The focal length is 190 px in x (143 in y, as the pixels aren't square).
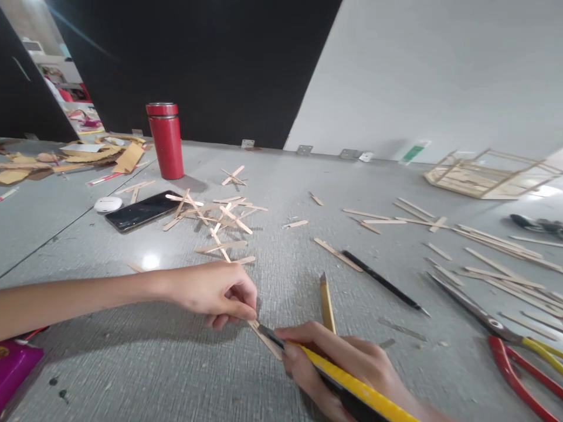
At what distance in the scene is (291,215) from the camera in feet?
1.479

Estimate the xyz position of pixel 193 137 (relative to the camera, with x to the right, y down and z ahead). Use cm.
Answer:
(-34.3, -40.3, 70.5)

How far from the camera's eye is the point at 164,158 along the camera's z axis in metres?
0.404

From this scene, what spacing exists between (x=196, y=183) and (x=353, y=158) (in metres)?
0.635

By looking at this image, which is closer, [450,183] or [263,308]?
[263,308]

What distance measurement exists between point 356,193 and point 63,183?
77.3 cm

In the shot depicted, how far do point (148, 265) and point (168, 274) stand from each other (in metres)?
0.110

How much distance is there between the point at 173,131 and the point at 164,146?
0.051 metres

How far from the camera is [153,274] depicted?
6.63 inches

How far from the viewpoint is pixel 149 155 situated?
1.759 ft

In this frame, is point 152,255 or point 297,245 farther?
point 297,245

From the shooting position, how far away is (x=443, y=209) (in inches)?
24.39

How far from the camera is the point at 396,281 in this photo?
375mm

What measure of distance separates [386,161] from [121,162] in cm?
94.5

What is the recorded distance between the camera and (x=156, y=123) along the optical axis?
33.7cm

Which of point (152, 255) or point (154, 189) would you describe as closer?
point (152, 255)

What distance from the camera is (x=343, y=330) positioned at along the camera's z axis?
276 mm

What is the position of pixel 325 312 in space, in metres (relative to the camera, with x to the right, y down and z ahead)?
(0.051, 0.174, 0.283)

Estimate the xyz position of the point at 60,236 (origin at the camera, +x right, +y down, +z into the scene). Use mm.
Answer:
(-380, 63, 228)

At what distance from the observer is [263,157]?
718 mm

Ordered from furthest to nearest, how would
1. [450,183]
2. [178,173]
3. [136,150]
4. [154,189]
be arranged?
[450,183], [136,150], [178,173], [154,189]

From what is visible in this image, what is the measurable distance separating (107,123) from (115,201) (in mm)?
653

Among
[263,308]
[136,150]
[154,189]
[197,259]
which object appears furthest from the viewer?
[136,150]
